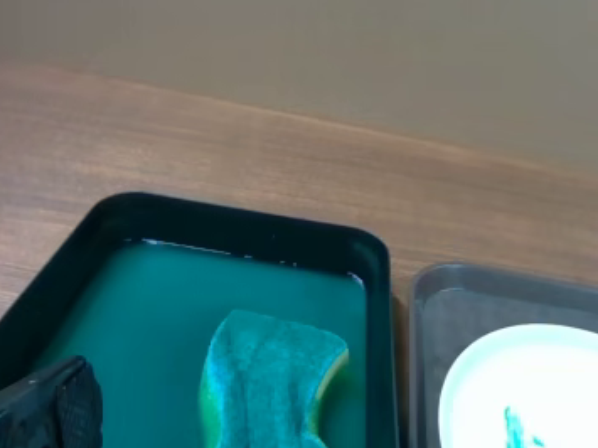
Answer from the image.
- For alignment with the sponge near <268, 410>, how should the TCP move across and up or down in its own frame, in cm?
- left: 4.6 cm / down: 12.2 cm
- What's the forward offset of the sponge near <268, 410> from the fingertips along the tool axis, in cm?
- approximately 10.5 cm
